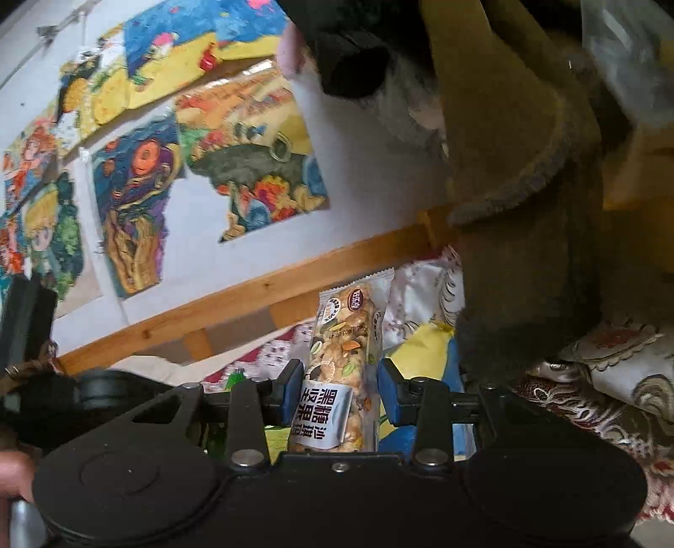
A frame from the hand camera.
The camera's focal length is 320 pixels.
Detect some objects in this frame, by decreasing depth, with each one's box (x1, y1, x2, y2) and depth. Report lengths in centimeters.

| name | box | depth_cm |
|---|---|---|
| colorful painting | [176, 62, 327, 242] | 57.4 |
| wooden bed frame | [60, 206, 454, 374] | 57.1 |
| colorful painting | [93, 114, 184, 298] | 56.1 |
| brown coat | [421, 0, 602, 381] | 15.7 |

